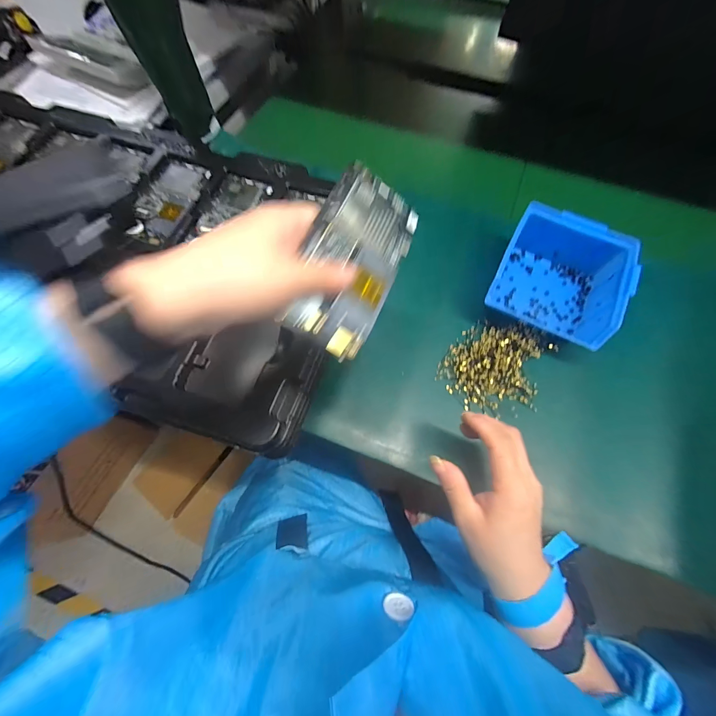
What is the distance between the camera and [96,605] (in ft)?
2.84

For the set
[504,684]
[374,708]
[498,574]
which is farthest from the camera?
[498,574]

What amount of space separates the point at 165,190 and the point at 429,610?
50.8 cm

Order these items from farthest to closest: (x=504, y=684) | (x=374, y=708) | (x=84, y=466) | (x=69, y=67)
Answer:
(x=84, y=466), (x=69, y=67), (x=504, y=684), (x=374, y=708)

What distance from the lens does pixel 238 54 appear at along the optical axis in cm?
56.7

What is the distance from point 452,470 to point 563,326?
24.8cm

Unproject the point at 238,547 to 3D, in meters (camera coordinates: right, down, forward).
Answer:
(-0.130, 0.206, 0.349)

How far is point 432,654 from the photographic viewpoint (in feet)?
0.62

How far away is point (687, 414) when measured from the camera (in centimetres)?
34.9

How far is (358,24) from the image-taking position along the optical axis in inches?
32.36

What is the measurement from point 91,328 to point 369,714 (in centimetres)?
20.7

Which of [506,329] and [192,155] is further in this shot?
[192,155]

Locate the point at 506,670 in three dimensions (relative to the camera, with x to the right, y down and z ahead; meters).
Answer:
(0.091, 0.191, 0.197)

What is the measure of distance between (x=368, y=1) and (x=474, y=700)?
3.993ft

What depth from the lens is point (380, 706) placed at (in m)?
0.14

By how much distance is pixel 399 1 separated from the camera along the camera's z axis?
75.4 cm

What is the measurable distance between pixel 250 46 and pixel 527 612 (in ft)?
2.86

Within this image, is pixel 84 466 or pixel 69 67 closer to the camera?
pixel 69 67

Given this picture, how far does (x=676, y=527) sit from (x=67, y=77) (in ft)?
3.21

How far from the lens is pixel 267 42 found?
1.980ft

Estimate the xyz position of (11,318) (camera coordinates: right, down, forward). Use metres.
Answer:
(-0.144, -0.016, 0.134)

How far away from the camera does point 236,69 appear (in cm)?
57.5

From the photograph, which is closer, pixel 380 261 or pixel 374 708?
pixel 374 708
